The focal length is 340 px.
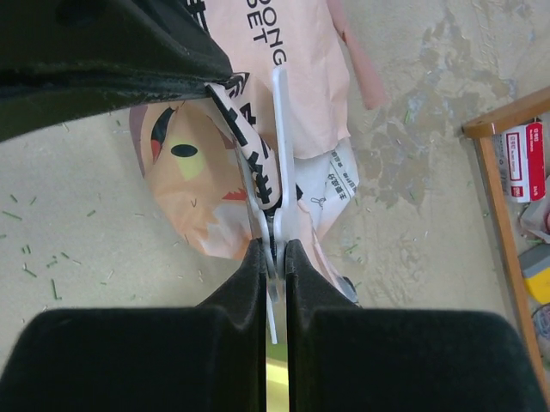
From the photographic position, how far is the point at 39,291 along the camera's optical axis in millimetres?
273

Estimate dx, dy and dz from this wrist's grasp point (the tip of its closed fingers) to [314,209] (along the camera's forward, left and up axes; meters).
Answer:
(0.036, -0.019, 0.016)

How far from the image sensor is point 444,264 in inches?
13.28

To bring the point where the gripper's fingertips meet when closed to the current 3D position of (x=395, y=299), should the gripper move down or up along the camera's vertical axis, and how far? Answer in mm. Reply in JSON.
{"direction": "down", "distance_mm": 73}

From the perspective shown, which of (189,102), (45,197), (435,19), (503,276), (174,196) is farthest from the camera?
(503,276)

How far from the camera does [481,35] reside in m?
0.301

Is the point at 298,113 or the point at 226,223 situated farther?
the point at 226,223

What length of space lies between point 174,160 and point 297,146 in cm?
6.3

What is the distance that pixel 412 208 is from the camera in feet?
1.049

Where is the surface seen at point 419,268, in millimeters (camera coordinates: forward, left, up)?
(333, -138, -57)

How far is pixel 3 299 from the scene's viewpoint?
0.269 metres

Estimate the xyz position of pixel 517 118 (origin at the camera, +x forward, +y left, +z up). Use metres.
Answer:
(0.280, -0.199, 0.077)

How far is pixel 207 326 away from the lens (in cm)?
3.4

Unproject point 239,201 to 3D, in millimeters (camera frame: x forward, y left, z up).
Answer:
(179, 22, 5)

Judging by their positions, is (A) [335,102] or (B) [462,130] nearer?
(A) [335,102]

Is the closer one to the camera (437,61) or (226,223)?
(226,223)

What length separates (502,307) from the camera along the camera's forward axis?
0.360 metres

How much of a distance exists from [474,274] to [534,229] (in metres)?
0.071

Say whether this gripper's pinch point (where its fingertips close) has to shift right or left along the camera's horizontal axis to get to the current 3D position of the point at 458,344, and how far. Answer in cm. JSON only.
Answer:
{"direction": "right", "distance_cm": 1.8}

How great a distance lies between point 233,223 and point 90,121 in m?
0.159

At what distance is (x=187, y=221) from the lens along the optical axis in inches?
7.29

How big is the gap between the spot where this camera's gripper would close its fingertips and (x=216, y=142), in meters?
0.057

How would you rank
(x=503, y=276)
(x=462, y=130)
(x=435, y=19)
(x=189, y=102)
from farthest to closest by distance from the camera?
1. (x=503, y=276)
2. (x=462, y=130)
3. (x=435, y=19)
4. (x=189, y=102)

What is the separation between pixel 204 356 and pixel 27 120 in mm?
67

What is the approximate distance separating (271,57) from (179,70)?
0.193ft

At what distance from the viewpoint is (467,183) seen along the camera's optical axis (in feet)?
1.067

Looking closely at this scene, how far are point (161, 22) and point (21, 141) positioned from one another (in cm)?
23.6
